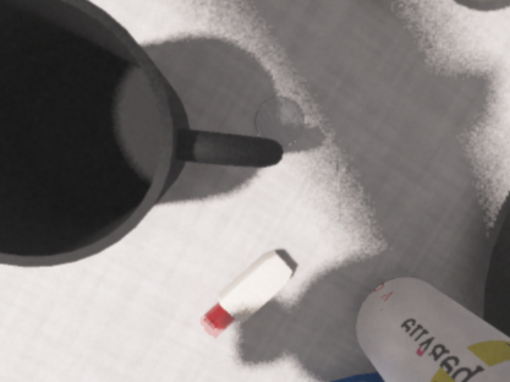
Q1. What's the distance from my viewpoint to the plug near (247, 293)?
a) 10.1 centimeters
b) 20.9 centimeters
A1. b)

Q2. What's the distance from my viewpoint to the surface at (303, 179)?
a) 22.0 centimeters
b) 32.9 centimeters
A2. a)

Q3. What's the distance from my viewpoint to the coin near (279, 120)?
a) 8.4 centimeters
b) 21.3 centimeters
c) 33.9 centimeters
d) 13.4 centimeters
A3. b)

Q4. What's the distance from my viewpoint to the mug near (37, 122)?
a) 8.0 centimeters
b) 20.1 centimeters
c) 12.7 centimeters
A4. b)

